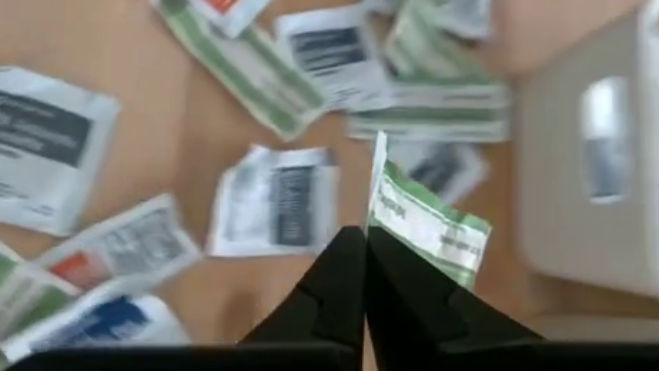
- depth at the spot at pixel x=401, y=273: 3.2 inches
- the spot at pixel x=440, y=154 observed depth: 9.5 inches
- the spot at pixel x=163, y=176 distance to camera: 7.3 inches
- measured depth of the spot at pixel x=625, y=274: 7.8 inches
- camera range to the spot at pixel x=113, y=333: 6.7 inches
